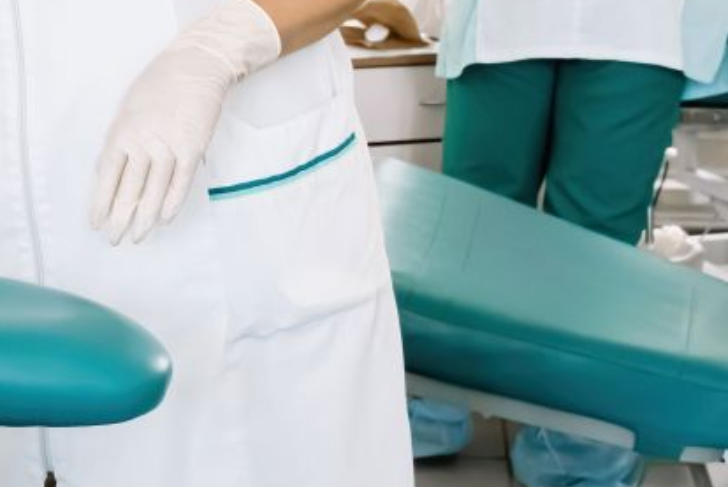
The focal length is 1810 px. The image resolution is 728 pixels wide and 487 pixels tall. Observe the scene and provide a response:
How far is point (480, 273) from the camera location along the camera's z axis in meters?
2.05

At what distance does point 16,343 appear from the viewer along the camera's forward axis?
81cm

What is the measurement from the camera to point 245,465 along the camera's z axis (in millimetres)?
1454

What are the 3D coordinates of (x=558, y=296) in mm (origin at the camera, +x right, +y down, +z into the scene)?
(215, 58, 2016)

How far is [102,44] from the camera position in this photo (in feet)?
4.53

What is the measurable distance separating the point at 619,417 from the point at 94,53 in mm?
762

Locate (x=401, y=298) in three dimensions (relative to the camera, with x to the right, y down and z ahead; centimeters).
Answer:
(4, 6, 195)

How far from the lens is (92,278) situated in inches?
56.2

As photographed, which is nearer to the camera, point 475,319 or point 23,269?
point 23,269

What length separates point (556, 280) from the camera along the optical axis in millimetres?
2084

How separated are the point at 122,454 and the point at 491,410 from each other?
615 mm

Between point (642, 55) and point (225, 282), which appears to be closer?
point (225, 282)

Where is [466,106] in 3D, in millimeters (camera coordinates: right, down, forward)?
(172, -230, 3036)

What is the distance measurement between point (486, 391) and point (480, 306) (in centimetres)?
9

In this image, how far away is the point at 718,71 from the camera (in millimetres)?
2984

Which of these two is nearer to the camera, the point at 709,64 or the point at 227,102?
the point at 227,102

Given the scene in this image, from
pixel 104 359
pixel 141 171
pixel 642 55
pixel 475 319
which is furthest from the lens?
pixel 642 55

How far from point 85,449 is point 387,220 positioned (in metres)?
0.83

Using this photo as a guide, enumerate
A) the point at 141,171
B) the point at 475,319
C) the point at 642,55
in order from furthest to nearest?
1. the point at 642,55
2. the point at 475,319
3. the point at 141,171

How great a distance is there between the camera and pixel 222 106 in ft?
4.55

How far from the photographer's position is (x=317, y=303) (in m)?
1.44

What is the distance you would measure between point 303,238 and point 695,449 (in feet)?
2.07

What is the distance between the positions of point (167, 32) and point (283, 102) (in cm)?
12
